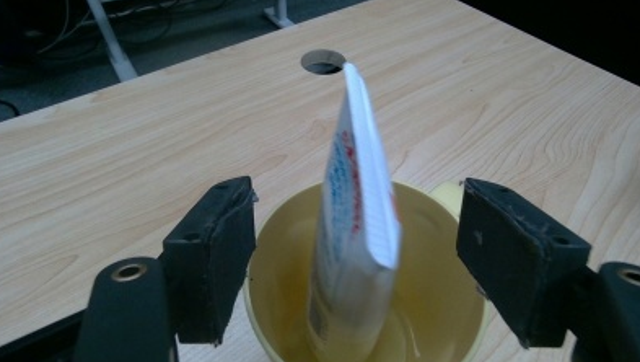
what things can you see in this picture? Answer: there's a wooden table, a yellowish cup or bowl, a white packet with red and blue print, two black gripper fingers, and some cables and metal legs in the background.
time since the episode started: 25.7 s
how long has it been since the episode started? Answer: it's been 25.7 seconds since the episode started.
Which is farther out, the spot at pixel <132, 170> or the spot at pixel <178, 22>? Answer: The spot at pixel <178, 22>.
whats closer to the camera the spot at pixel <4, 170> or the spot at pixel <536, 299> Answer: The spot at pixel <536, 299>.
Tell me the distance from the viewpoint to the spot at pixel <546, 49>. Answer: 42 centimeters.
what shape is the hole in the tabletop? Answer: the hole is round.
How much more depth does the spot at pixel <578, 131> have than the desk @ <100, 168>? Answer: 4 centimeters.
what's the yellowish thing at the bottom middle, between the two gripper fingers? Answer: it's a yellowish cup or bowl with a white packet standing in it.
